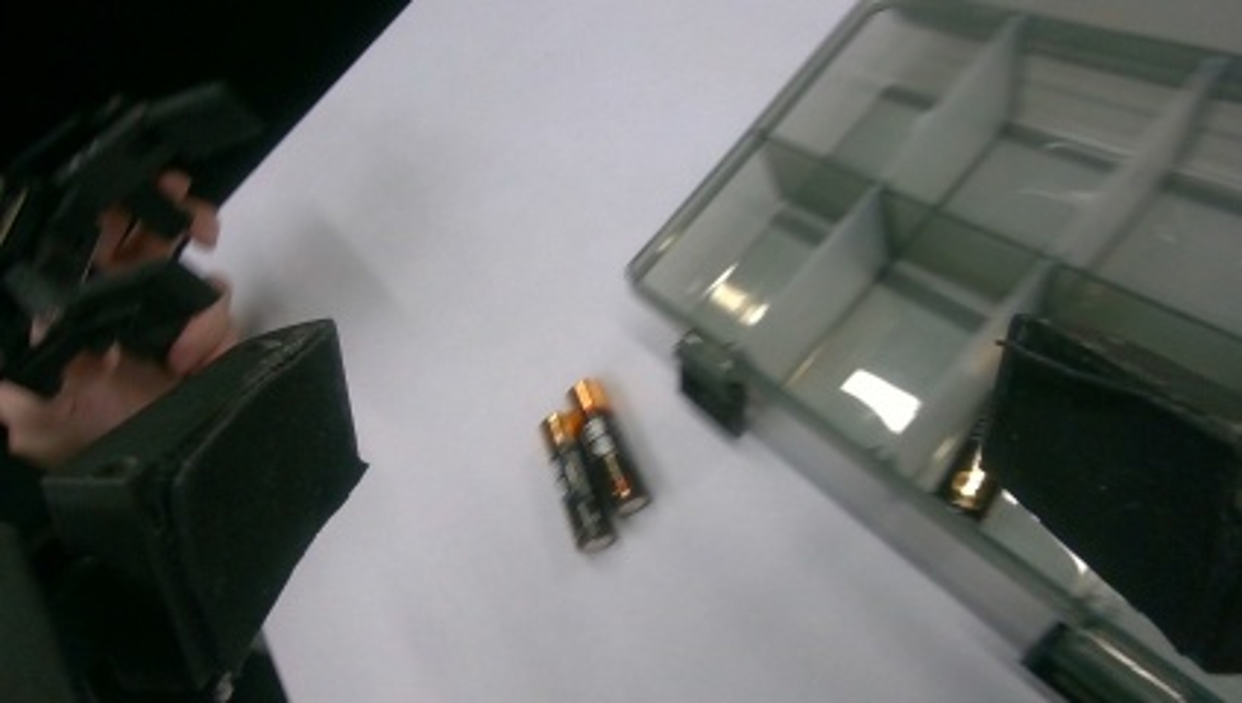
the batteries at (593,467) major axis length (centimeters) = 5
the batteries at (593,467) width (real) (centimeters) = 3
